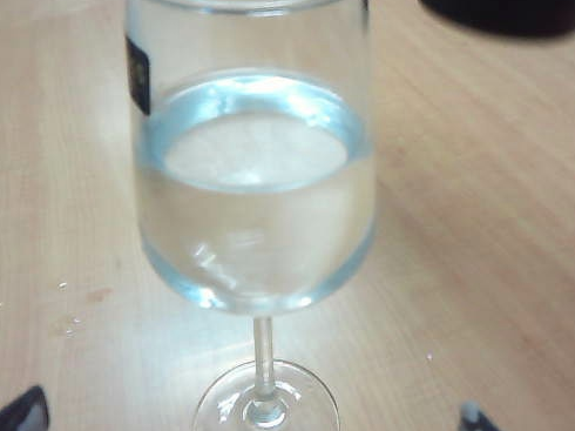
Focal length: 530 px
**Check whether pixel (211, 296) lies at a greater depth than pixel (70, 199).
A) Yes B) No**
B

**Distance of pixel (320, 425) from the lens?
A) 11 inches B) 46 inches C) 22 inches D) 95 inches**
A

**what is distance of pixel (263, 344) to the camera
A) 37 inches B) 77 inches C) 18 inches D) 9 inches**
D

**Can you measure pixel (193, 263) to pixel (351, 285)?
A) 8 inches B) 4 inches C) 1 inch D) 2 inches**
A

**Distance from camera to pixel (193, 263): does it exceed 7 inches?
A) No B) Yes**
A

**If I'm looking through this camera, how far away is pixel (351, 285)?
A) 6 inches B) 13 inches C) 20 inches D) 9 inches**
B

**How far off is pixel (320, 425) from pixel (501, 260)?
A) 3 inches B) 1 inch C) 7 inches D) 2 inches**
C

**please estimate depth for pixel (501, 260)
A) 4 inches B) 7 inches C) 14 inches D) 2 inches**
C

